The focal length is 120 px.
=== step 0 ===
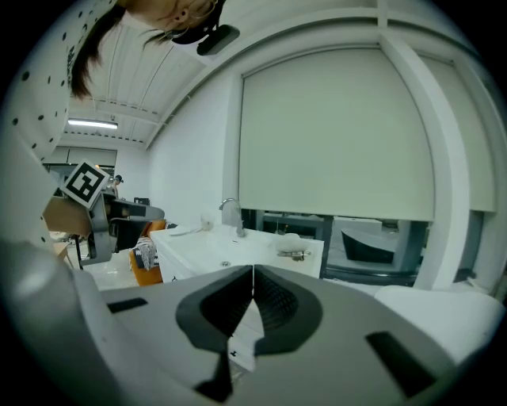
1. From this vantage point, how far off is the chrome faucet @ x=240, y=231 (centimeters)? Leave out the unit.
74.5
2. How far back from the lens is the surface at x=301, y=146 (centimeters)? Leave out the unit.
78.9
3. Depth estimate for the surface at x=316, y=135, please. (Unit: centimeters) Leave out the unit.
72.9
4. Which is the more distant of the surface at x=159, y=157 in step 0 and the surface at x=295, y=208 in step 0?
surface at x=159, y=157 in step 0
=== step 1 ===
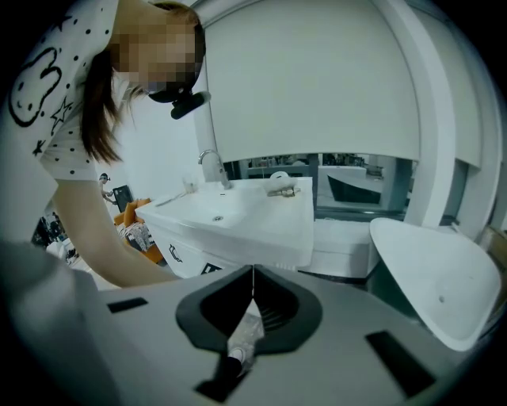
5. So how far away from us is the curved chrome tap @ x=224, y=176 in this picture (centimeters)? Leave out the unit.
68.6
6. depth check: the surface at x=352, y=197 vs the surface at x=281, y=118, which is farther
surface at x=352, y=197
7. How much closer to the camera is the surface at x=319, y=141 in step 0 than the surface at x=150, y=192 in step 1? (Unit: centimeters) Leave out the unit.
80.7
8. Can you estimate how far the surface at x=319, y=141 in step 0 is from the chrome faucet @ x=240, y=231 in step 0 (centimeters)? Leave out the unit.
81.4
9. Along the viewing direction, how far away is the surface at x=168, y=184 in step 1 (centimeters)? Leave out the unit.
116.9
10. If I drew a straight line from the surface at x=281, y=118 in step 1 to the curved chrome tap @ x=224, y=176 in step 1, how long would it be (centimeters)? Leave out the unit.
53.6
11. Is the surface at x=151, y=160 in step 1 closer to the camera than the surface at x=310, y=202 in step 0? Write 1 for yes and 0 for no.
0
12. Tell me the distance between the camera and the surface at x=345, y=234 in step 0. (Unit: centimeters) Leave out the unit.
119.9
